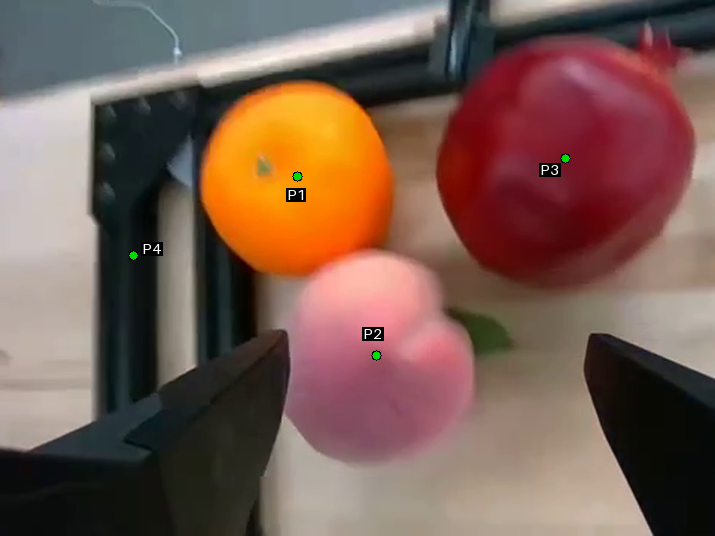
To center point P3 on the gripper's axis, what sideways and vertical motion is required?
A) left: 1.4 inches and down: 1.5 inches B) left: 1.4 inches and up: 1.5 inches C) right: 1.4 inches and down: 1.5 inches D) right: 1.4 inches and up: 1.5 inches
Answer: D
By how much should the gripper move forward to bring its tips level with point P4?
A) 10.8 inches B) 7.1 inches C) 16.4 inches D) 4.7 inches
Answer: D
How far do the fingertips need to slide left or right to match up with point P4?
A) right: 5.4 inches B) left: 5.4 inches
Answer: B
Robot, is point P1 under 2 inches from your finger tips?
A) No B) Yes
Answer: A
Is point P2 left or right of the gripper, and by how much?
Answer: left: 0.7 inches
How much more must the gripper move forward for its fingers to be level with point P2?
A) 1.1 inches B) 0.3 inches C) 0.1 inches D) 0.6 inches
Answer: A
